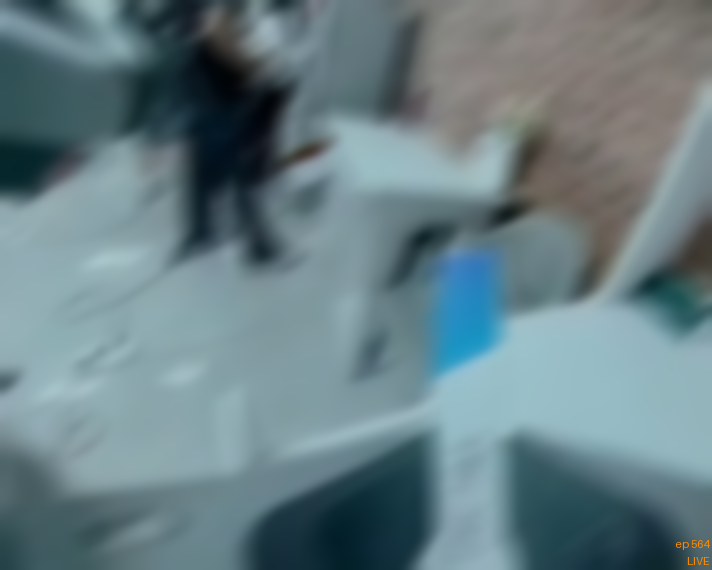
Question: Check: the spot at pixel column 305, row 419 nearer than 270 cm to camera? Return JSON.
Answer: {"answer": true}

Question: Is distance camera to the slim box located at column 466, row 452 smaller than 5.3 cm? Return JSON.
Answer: {"answer": false}

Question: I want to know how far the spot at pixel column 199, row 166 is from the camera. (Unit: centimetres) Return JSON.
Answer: {"answer_cm": 169.4}

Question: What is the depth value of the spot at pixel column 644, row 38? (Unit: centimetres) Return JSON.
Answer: {"answer_cm": 46.1}

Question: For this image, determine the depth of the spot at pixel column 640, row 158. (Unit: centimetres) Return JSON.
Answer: {"answer_cm": 56.0}

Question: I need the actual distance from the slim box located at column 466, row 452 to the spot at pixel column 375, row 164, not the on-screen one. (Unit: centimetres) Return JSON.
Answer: {"answer_cm": 106.4}

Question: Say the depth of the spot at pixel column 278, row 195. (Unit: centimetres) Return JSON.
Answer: {"answer_cm": 261.6}

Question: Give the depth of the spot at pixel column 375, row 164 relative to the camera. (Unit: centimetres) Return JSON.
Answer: {"answer_cm": 104.8}

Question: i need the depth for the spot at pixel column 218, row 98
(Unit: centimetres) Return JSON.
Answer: {"answer_cm": 128.4}

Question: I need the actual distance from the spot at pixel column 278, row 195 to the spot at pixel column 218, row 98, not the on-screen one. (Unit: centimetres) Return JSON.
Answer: {"answer_cm": 133.4}

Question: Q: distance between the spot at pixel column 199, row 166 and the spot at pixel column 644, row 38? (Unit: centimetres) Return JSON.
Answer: {"answer_cm": 201.9}

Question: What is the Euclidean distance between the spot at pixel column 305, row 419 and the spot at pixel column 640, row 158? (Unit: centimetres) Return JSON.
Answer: {"answer_cm": 139.1}

